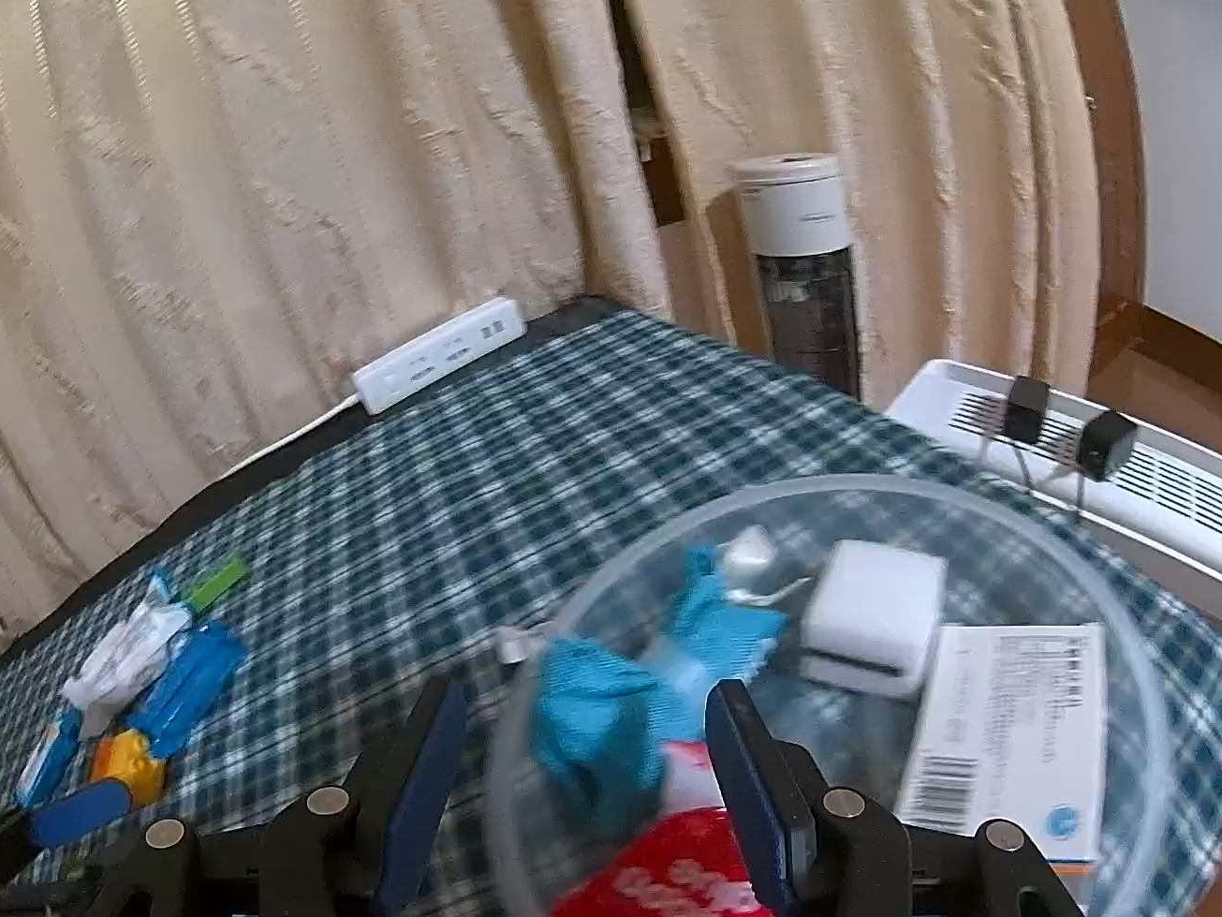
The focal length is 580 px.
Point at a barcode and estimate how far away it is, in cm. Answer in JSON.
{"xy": [947, 781], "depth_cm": 13.1}
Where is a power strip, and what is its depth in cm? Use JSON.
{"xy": [489, 325], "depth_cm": 56.6}
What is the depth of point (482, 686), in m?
0.247
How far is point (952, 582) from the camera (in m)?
0.206
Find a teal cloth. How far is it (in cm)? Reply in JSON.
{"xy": [609, 714], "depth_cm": 16.4}
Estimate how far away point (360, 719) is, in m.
0.252
